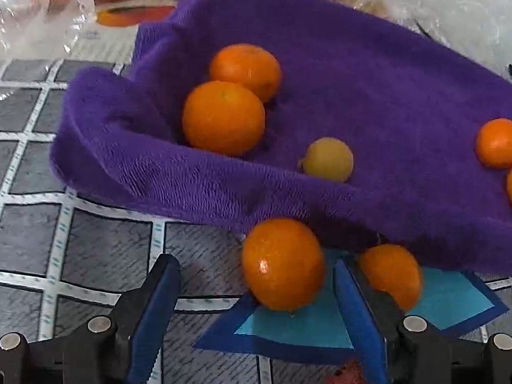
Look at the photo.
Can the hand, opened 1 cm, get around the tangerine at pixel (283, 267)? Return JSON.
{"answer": false}
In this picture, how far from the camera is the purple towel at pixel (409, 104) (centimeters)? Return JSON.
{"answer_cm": 22.8}
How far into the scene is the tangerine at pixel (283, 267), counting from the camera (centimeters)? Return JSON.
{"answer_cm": 11.1}
